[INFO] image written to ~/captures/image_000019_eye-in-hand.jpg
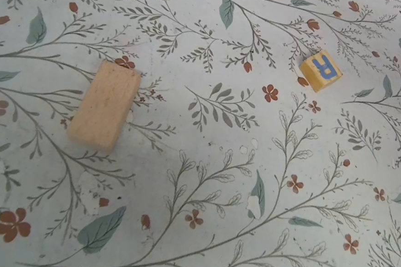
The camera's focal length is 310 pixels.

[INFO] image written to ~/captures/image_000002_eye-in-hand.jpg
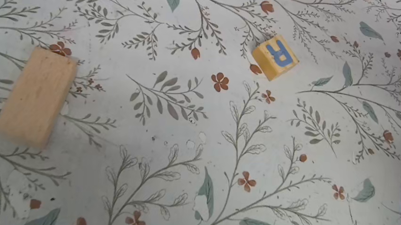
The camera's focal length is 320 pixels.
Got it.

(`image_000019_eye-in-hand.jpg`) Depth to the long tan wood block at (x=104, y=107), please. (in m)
approx. 0.218 metres
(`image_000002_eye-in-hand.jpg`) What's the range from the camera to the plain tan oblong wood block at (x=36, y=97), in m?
approx. 0.204 metres
